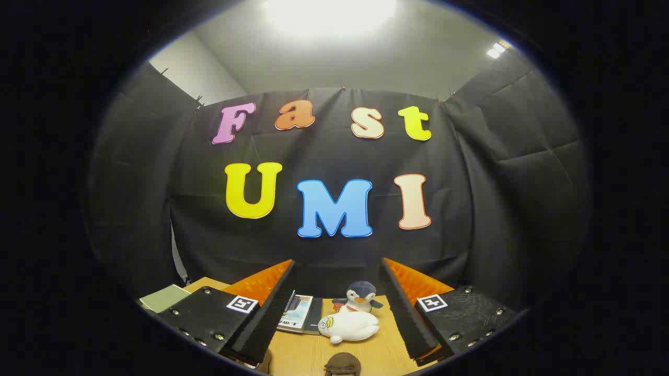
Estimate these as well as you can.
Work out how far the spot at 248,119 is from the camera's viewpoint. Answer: 88.5 cm
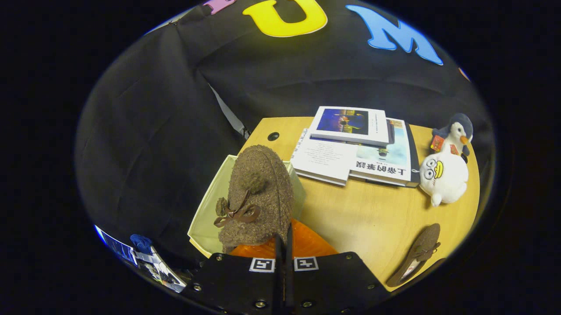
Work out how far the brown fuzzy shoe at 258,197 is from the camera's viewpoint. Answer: 12.9 cm
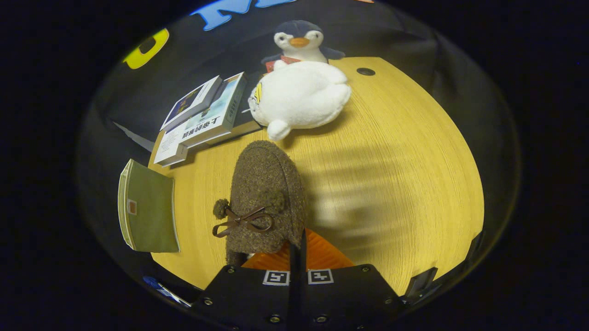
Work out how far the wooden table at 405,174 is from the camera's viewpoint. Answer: 21.1 cm
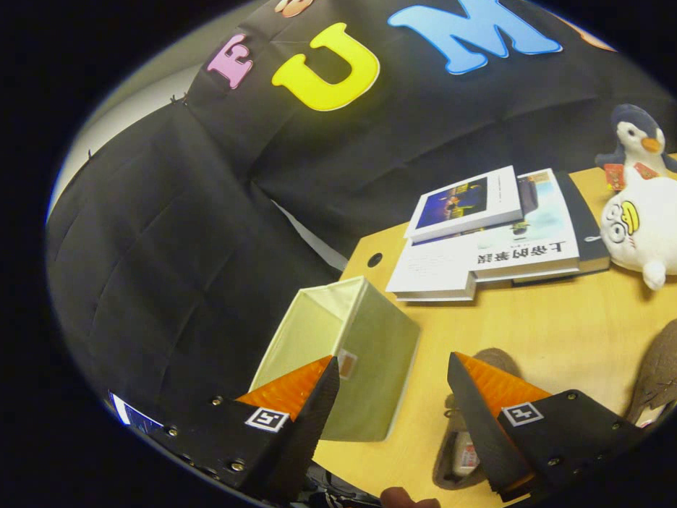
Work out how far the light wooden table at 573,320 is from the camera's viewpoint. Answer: 18.1 cm
